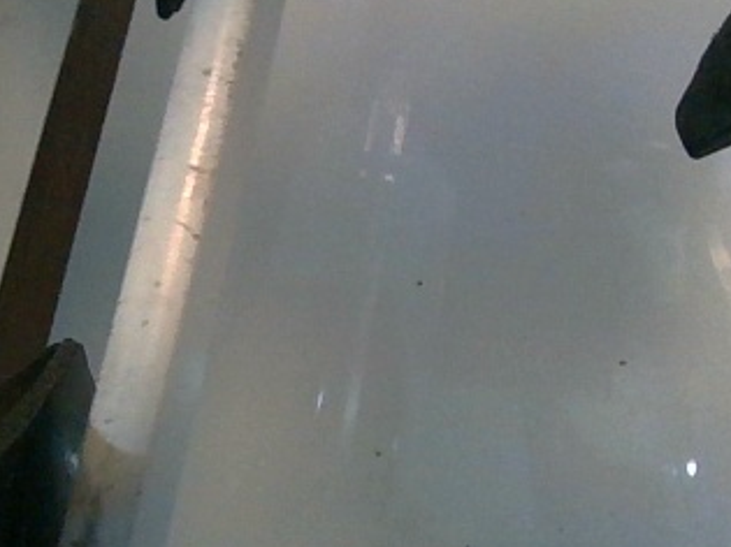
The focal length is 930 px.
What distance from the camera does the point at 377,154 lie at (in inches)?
10.68

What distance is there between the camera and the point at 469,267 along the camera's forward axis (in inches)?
10.28

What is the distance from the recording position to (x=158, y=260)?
8.8 centimetres

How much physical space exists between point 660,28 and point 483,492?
0.460 ft

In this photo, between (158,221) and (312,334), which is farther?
(312,334)

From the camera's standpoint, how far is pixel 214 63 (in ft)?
0.304

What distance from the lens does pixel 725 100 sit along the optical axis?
13.4cm

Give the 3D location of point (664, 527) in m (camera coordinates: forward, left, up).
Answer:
(0.240, -0.076, -0.064)

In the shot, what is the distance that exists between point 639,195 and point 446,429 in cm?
8.3

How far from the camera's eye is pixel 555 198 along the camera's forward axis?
26.0 cm

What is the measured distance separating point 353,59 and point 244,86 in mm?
188

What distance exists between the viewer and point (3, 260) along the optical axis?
0.106m

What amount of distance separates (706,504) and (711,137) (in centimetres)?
13.2

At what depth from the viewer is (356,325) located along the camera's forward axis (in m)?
0.263

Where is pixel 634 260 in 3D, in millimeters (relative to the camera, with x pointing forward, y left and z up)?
(253, -73, 4)

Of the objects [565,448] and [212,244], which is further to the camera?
[565,448]

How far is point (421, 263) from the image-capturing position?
0.864 feet

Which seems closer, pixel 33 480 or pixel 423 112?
pixel 33 480

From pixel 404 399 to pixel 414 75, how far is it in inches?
3.74

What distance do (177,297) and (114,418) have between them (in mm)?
12

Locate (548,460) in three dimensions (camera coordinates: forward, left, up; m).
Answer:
(0.248, -0.048, -0.048)
